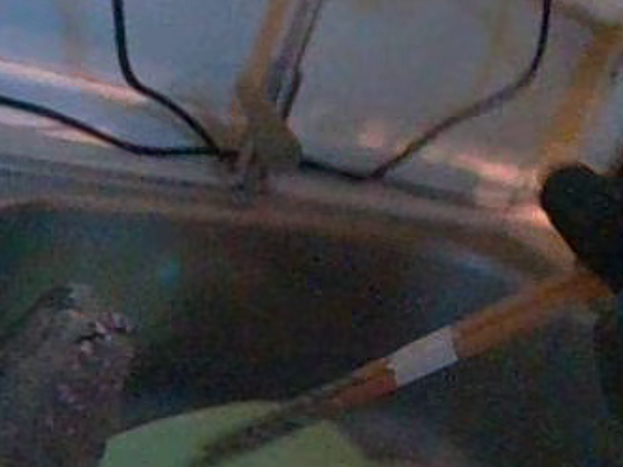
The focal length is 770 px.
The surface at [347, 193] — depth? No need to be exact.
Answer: From the look of it, the surface at [347, 193] is 61 cm from the camera.
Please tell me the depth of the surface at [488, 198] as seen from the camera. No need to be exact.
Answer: From the viewpoint of this photo, the surface at [488, 198] is 75 cm away.
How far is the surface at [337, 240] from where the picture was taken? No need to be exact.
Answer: The depth of the surface at [337, 240] is 55 cm.
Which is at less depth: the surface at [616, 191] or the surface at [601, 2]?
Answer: Looking at the surface at [616, 191] and the surface at [601, 2], what sits nearer the lens is the surface at [616, 191].
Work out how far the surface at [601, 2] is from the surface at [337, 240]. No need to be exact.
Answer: The surface at [601, 2] and the surface at [337, 240] sit about 34 cm from each other.
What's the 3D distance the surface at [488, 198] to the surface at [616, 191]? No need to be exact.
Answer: The 3D distance between the surface at [488, 198] and the surface at [616, 191] comes to 53 cm.
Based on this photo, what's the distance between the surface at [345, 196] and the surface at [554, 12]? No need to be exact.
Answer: A string stretched from the surface at [345, 196] to the surface at [554, 12] would measure 25 cm.
